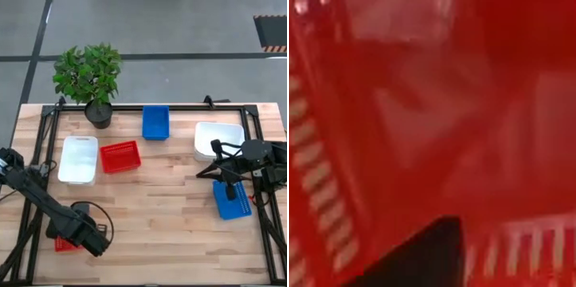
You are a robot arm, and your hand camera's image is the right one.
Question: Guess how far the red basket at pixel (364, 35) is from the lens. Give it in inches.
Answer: Approx. 8.2 in.

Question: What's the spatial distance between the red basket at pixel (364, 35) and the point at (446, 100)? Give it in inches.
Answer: Approx. 1.4 in.

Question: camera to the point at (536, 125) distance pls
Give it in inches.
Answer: Approx. 8.0 in.

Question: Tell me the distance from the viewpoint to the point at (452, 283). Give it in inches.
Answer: Approx. 3.6 in.

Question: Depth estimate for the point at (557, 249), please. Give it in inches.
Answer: Approx. 7.7 in.

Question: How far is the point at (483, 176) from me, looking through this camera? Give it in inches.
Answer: Approx. 8.5 in.

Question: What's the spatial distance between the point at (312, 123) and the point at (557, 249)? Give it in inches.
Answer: Approx. 3.6 in.

